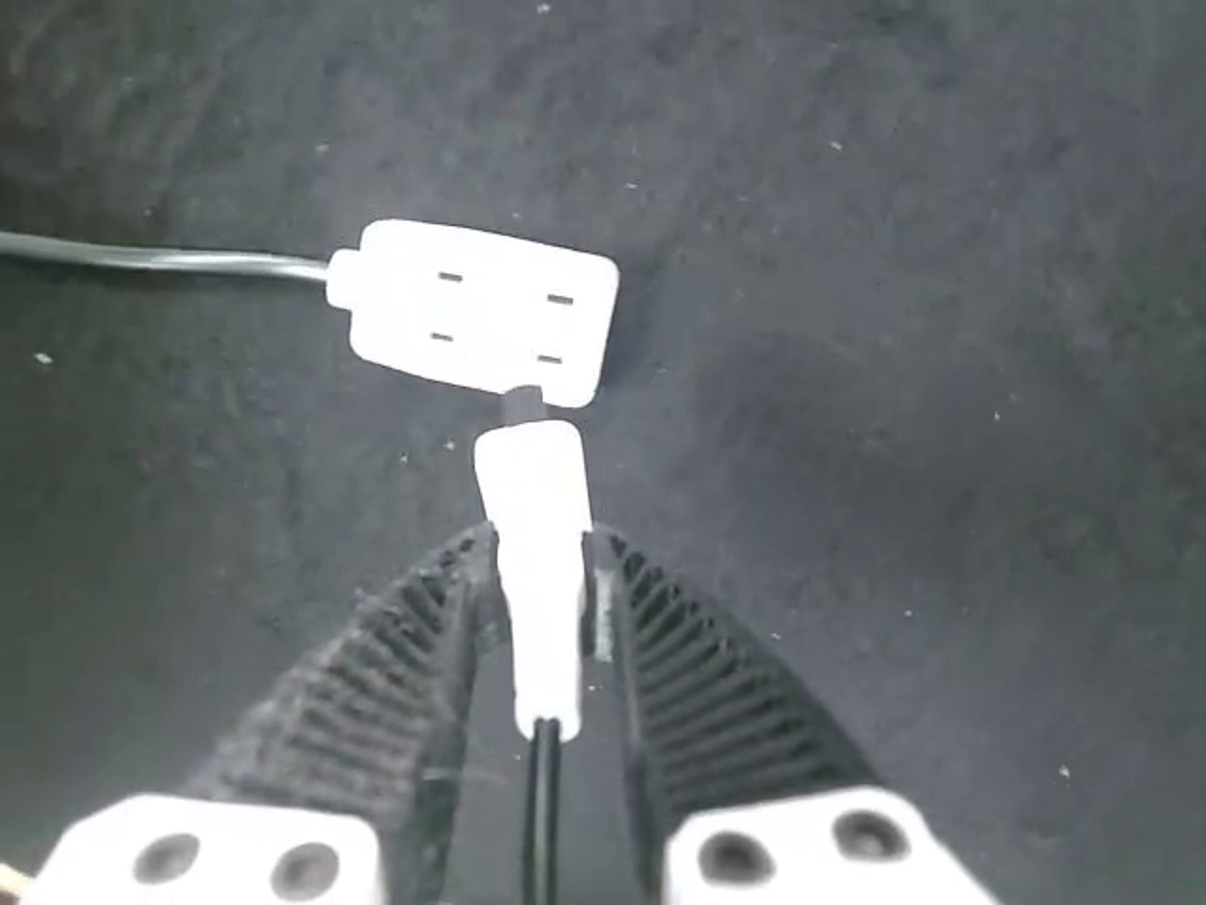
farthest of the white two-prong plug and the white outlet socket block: white outlet socket block
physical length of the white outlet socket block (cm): 5.8
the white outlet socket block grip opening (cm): 3.1
